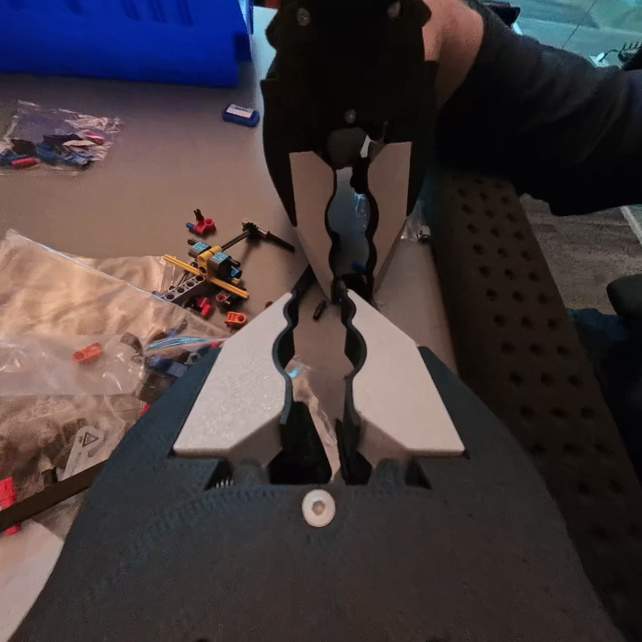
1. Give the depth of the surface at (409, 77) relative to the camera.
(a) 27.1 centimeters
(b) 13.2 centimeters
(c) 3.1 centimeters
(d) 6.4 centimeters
b
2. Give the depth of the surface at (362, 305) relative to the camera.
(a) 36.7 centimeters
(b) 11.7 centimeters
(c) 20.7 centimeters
b
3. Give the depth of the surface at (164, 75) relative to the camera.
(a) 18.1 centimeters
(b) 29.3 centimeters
b
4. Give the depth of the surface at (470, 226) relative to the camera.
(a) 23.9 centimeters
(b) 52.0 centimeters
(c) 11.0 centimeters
a
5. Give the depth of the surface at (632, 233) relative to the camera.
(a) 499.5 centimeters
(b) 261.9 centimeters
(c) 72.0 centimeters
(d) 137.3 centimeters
d
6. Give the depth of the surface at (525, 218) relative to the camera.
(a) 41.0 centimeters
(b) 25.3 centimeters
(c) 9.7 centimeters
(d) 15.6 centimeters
b
